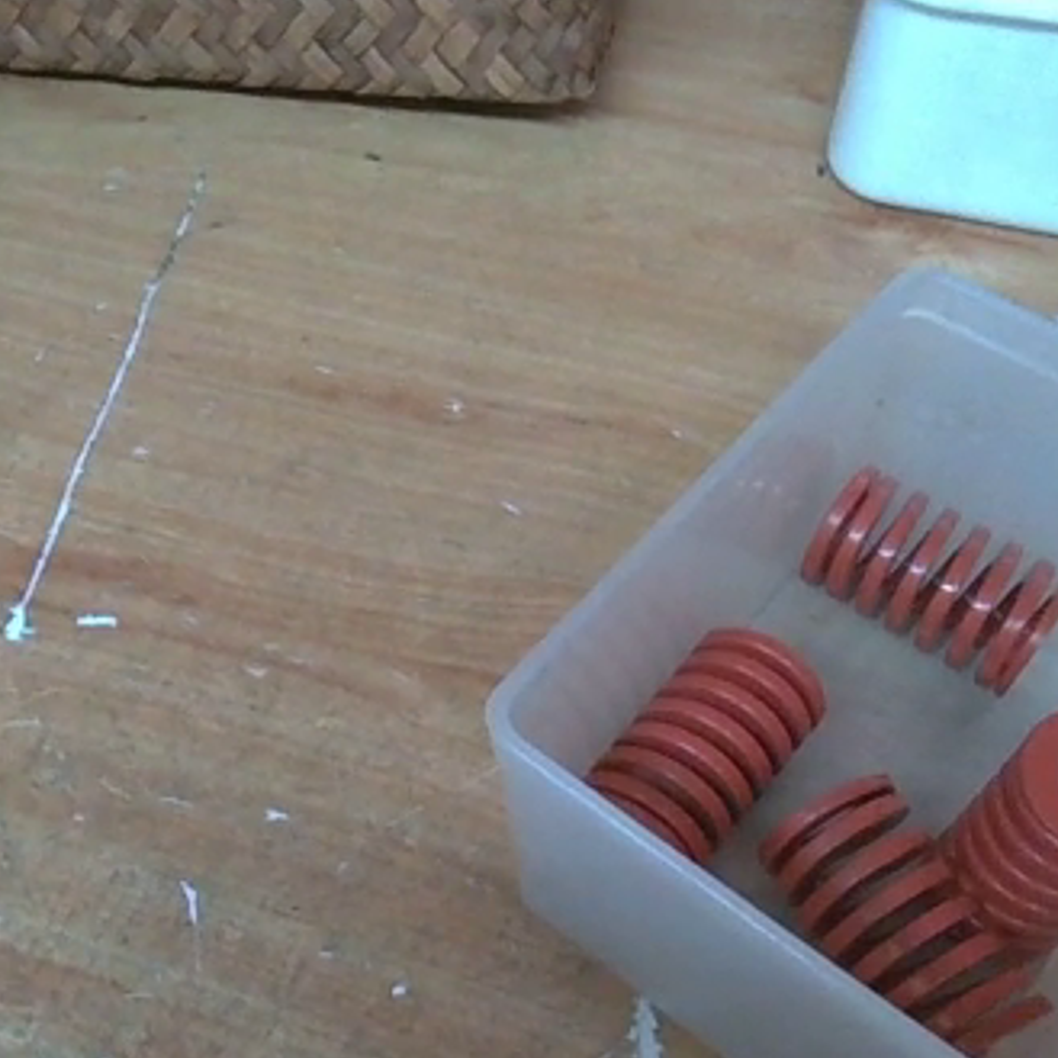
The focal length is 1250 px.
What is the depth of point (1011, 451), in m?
0.260
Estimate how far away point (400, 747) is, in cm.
27.7
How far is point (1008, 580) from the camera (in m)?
0.262
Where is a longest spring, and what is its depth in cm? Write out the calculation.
Pixel: (882, 905)
Edge pixels: (811, 805), (989, 1049)
Size in the image = √((989 - 811)² + (1049 - 805)²) = 302 px
True size ≈ 5.1 cm
Depth = focal length × true size / size in the image = 1250 × 5.1 / 302 = 21.1 cm
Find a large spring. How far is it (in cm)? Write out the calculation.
Pixel: (975, 599)
Edge pixels: (830, 512), (1042, 639)
Size in the image = √((1042 - 830)² + (639 - 512)²) = 247 px
True size ≈ 5.1 cm
Depth = focal length × true size / size in the image = 1250 × 5.1 / 247 = 25.8 cm
